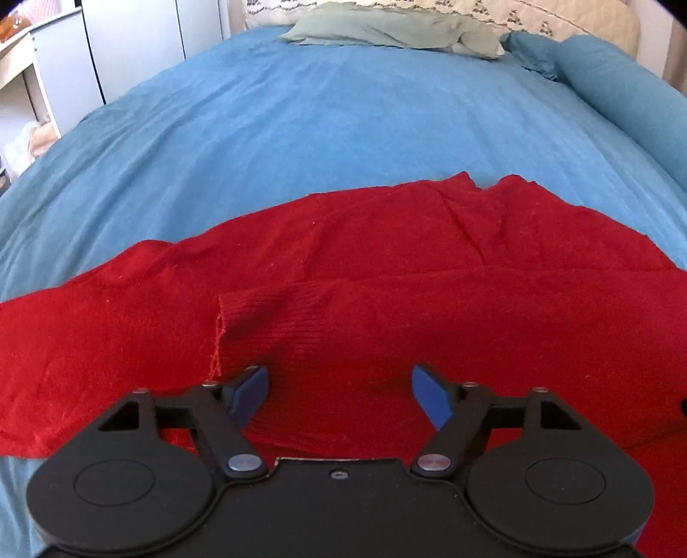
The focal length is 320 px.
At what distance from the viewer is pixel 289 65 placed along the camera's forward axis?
1.637 ft

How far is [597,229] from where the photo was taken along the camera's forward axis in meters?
0.203

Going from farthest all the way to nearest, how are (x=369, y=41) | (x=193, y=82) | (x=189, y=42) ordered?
(x=189, y=42) → (x=369, y=41) → (x=193, y=82)

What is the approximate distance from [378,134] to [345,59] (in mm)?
410

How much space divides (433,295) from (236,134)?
0.271 m

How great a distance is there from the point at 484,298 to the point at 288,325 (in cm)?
10.5

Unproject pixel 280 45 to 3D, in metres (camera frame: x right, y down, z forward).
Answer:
(-0.169, -0.695, 0.670)

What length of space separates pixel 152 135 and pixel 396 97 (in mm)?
329

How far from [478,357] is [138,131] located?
18.37 inches

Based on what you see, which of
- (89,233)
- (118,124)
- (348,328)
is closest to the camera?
(348,328)

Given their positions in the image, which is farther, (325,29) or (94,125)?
(325,29)

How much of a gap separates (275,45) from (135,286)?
2.818ft

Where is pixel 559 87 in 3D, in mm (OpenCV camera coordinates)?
(602, -574, 578)

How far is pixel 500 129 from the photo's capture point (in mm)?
326

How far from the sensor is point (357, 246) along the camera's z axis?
0.188 m

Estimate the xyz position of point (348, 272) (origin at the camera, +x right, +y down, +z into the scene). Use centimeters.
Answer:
(0.4, -1.3, 17.6)

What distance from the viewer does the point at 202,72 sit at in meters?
0.508

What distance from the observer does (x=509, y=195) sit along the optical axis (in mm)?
225

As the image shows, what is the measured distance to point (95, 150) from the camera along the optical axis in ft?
0.996

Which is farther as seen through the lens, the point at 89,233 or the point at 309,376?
the point at 89,233

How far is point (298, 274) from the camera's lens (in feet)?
0.574

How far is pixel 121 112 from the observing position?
1.262 feet

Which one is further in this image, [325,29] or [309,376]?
[325,29]
